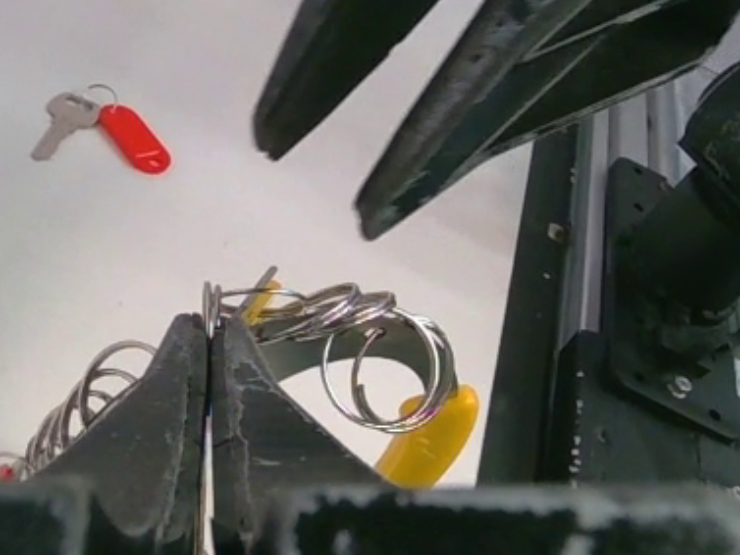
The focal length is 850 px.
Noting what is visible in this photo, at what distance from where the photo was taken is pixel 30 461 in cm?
28.1

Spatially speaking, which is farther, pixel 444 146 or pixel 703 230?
pixel 703 230

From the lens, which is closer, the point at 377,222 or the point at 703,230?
the point at 377,222

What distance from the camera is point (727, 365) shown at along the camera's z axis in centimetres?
47.1

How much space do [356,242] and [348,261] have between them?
0.015 m

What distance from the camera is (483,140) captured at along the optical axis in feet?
0.491

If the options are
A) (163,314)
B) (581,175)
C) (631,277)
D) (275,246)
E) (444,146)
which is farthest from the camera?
(581,175)

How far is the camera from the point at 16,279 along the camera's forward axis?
32.8 centimetres

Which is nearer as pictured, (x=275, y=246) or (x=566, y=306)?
(x=275, y=246)

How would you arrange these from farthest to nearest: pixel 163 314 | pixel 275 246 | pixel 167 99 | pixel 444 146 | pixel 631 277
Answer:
pixel 631 277 → pixel 167 99 → pixel 275 246 → pixel 163 314 → pixel 444 146

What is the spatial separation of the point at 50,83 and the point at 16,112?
3.2cm

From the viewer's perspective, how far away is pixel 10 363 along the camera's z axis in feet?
0.994

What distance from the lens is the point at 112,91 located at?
428 mm

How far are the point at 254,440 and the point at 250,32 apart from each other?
465mm

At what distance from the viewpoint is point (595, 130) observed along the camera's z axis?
1.945 feet

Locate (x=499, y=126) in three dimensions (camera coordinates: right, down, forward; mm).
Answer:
(21, -26, 150)

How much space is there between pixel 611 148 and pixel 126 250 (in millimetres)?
350

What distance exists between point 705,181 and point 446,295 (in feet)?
0.445

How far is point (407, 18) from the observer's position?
0.545 ft

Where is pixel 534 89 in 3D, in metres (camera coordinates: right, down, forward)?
(0.027, -0.032, 0.151)

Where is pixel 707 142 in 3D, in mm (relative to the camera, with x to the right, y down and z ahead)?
(153, -63, 419)

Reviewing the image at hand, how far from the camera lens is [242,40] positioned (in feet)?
1.670

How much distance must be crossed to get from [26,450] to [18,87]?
0.203 metres
